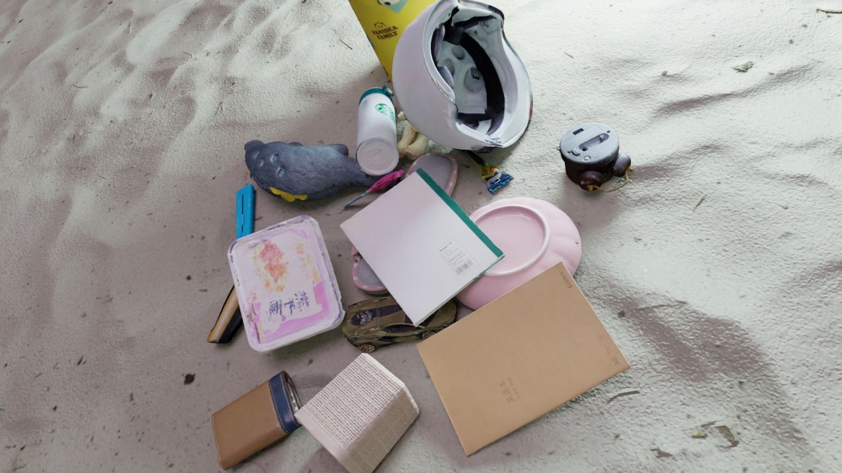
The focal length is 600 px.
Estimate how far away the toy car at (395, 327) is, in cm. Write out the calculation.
Opposite edges: (341, 331), (457, 304)
True size across the view: about 15.8 cm
Size in pixels = sqrt((457 - 341)^2 + (331 - 304)^2) = 119 px
Distance from the camera = focal length * true size / size in pixels = 600 * 15.8 / 119 = 79.7 cm
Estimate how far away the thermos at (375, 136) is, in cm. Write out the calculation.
Opposite edges: (372, 87), (379, 175)
True size across the view: about 14.9 cm
Size in pixels = sqrt((379 - 372)^2 + (175 - 87)^2) = 88 px
Distance from the camera = focal length * true size / size in pixels = 600 * 14.9 / 88 = 101.6 cm
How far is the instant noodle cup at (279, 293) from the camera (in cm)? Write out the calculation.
Opposite edges: (267, 227), (302, 340)
True size across the view: about 16.8 cm
Size in pixels = sqrt((302 - 267)^2 + (340 - 227)^2) = 118 px
Distance from the camera = focal length * true size / size in pixels = 600 * 16.8 / 118 = 85.4 cm
